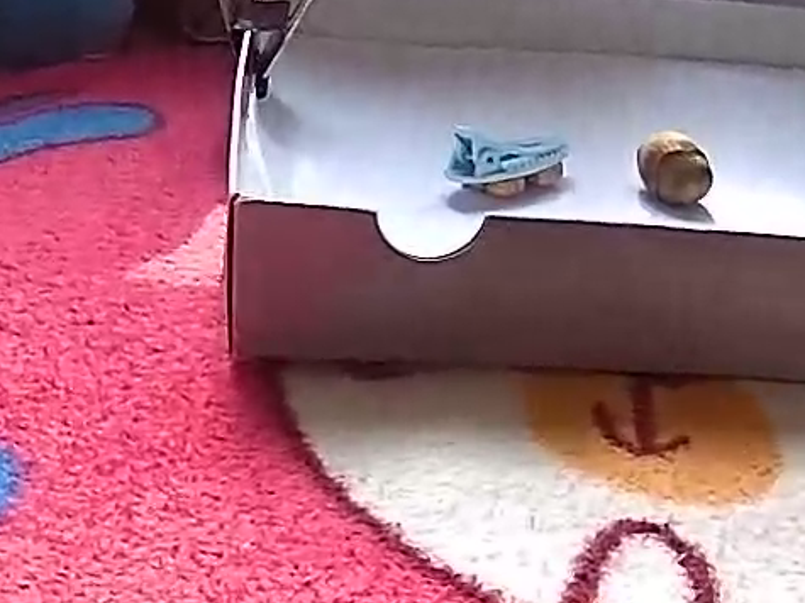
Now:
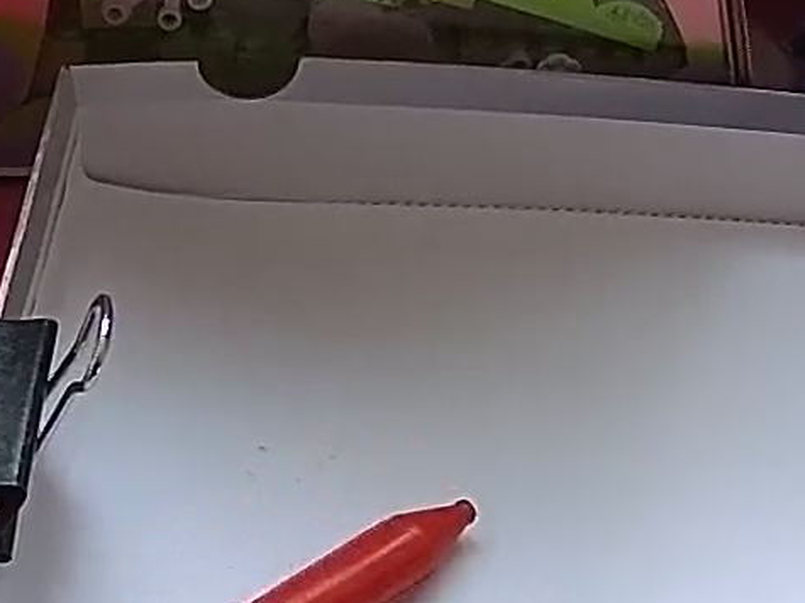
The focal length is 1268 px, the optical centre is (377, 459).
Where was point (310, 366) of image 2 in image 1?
[420, 83]
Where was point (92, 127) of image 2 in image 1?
out of view
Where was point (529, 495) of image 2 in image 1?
[550, 121]
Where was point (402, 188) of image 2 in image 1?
[465, 33]
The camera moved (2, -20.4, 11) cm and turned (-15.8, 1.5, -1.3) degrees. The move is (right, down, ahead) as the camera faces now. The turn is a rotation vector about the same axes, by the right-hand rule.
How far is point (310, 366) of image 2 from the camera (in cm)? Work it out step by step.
Same point in image 1: (420, 83)
Lens distortion: too large to triangulate
Depth by eye ~ 23.2 cm
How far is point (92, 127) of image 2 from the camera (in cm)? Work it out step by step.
Same point in image 1: out of view, so can't triangulate
Depth by eye ~ 24.7 cm
